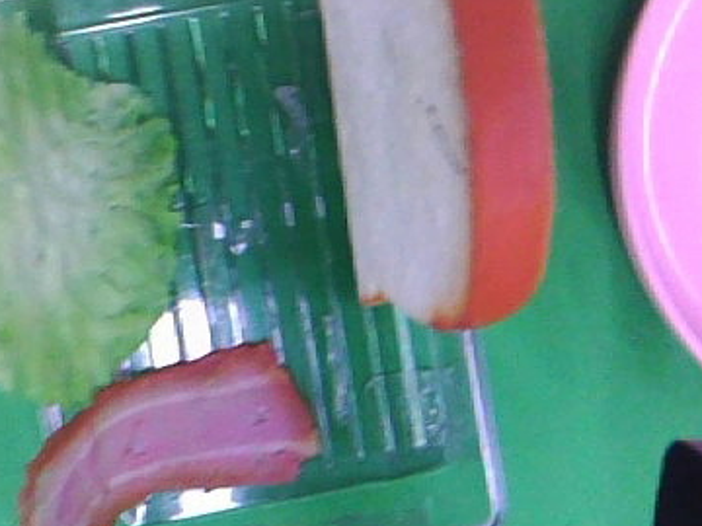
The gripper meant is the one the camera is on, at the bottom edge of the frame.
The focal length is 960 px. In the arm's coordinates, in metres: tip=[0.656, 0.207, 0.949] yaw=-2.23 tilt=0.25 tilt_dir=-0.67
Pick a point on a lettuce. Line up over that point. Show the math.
Lettuce: pixel (45, 230)
Where the gripper would land: (252, 287)
Error right in the image ≈ -0.064 m
Error up in the image ≈ 0.021 m
Image right, in the arm's axes = (cos(yaw), sin(yaw)) = (cos(-2.23), sin(-2.23)) = (-0.612, -0.790)
Image up, in the arm's axes = (-sin(yaw), cos(yaw)) = (0.790, -0.612)
Move = error right × image right + error up × image up = -0.064 × (-0.612, -0.790) + 0.021 × (0.790, -0.612) = (0.056, 0.038) m
Goal = tip + move = (0.656, 0.207) + (0.056, 0.038) = (0.712, 0.245) m
Distance to move = √(0.056² + 0.038²) = 0.068 m
Lined up to begin with (within 0.02 m)? 0.068 ≥ 0.02, so no
